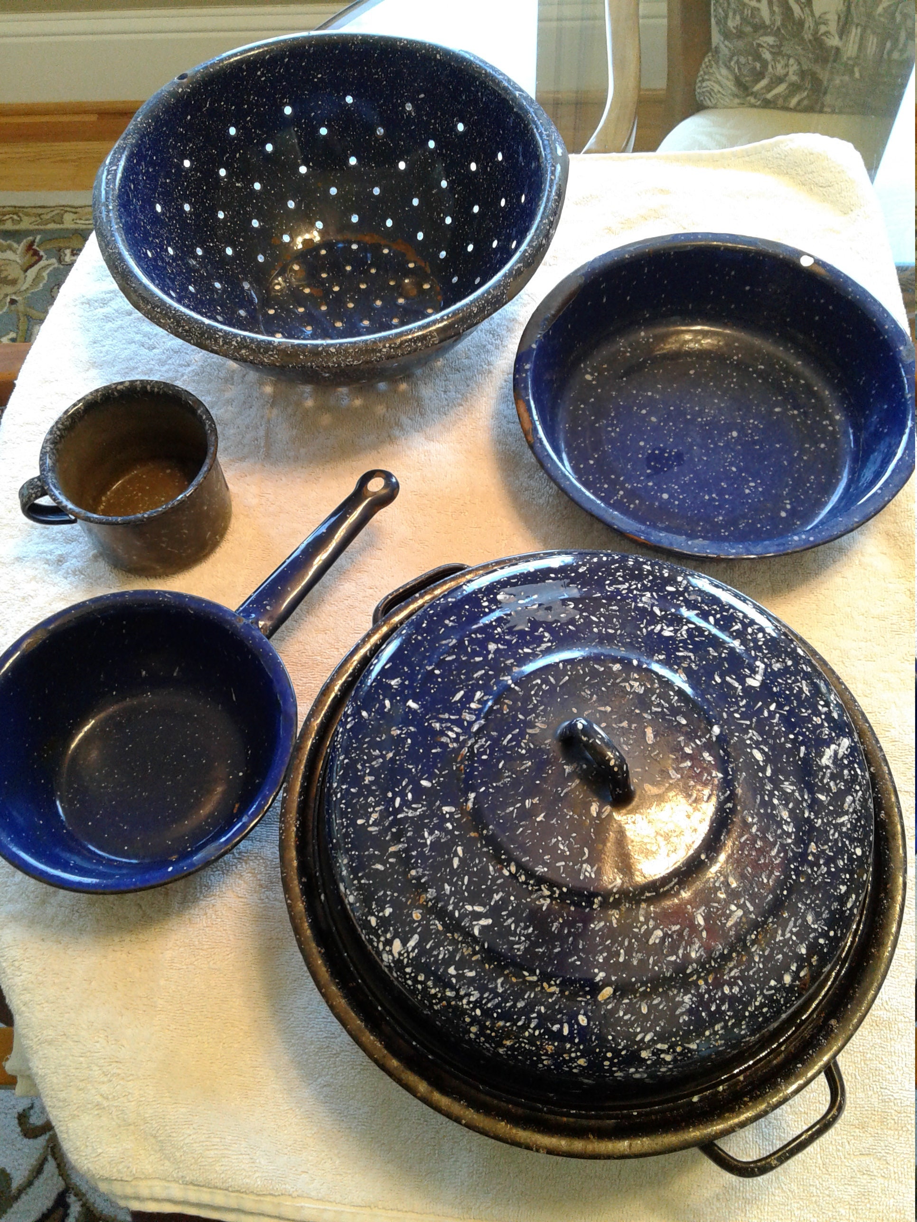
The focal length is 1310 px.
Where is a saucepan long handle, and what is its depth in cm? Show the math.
Location: (318, 552)
Edges: (253, 624), (390, 472)
Size in the image = sqrt((390 - 253)^2 + (624 - 472)^2) = 205 px
Actual size ≈ 11.6 cm
Distance = focal length * actual size / size in the image = 1310 * 11.6 / 205 = 74.1 cm
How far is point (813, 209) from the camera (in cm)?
95.7
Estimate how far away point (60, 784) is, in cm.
73.3
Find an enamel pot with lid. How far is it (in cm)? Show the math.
Location: (594, 854)
Edges: (345, 659), (839, 1050)
Size in the image = sqrt((839 - 345)^2 + (1050 - 659)^2) = 630 px
Actual size ≈ 28.5 cm
Distance = focal length * actual size / size in the image = 1310 * 28.5 / 630 = 59.3 cm
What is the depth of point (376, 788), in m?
0.604
